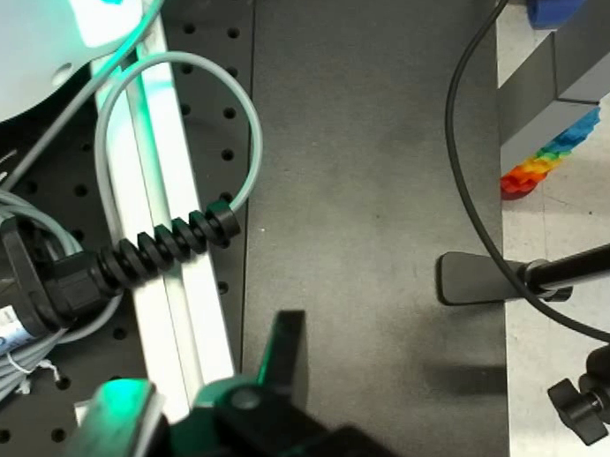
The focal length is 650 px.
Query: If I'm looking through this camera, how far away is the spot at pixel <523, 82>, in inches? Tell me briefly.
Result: Its depth is about 29.3in.
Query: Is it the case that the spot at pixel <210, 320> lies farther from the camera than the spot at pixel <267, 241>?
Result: No.
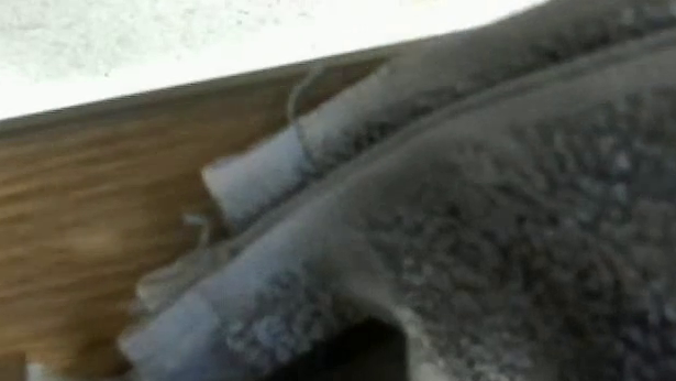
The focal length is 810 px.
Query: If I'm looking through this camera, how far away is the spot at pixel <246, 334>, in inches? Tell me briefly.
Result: Its depth is about 4.9in.
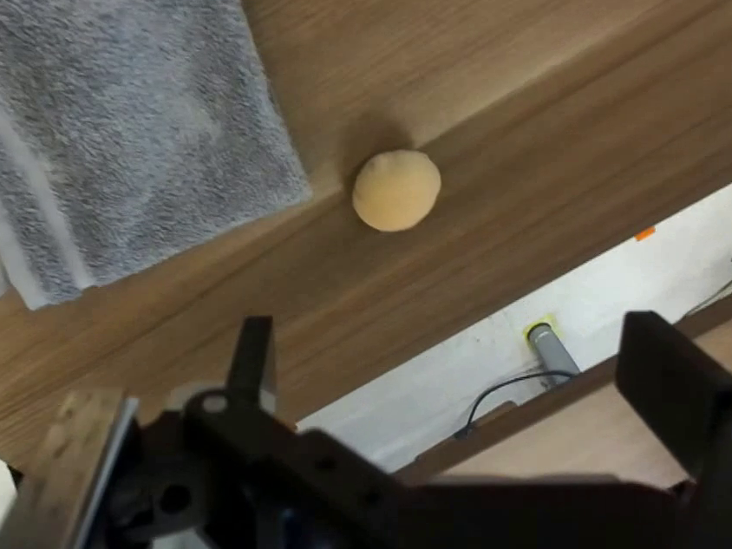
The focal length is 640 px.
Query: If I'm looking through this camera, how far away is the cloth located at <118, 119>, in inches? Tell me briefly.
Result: Its depth is about 11.8in.
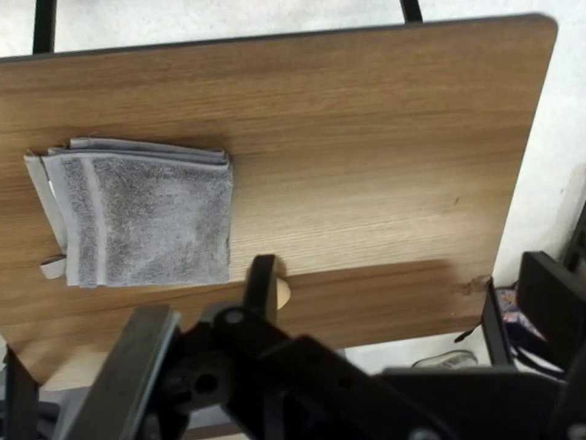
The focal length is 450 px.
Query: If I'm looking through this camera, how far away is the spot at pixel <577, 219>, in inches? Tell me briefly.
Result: Its depth is about 55.2in.
